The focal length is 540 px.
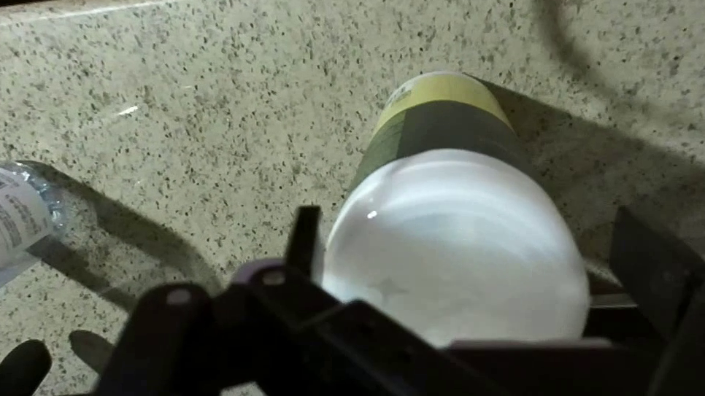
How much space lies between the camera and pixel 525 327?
157 mm

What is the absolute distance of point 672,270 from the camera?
12.8 cm

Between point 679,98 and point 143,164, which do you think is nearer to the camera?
point 679,98

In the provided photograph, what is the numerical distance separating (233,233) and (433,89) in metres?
0.205

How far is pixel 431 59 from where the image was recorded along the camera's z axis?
34.6 cm

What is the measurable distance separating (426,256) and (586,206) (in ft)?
0.839

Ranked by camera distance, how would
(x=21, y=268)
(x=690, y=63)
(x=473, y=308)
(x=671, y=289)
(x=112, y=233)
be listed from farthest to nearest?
1. (x=112, y=233)
2. (x=21, y=268)
3. (x=690, y=63)
4. (x=473, y=308)
5. (x=671, y=289)

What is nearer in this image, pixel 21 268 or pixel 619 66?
pixel 619 66

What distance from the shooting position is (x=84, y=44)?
1.222 ft

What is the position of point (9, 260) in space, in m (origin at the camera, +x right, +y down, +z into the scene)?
(-0.223, 0.041, 0.359)

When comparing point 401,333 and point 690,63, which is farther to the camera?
point 690,63

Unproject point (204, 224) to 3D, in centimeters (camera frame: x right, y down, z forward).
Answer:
(-11.2, 2.0, 41.2)

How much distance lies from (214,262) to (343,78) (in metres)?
0.177

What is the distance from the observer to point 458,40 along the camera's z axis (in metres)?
0.339

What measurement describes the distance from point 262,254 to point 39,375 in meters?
0.190

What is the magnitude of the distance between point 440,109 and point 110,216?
0.298m

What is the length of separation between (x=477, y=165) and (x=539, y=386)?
8.8 cm

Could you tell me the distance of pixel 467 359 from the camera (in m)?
0.094

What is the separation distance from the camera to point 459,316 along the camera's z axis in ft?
0.522

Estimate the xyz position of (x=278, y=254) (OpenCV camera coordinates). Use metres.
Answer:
(-0.056, 0.043, 0.414)

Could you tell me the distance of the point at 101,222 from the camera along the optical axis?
1.388 ft

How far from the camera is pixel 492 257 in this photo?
15.3 centimetres

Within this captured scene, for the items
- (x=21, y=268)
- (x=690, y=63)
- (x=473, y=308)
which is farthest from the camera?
(x=21, y=268)
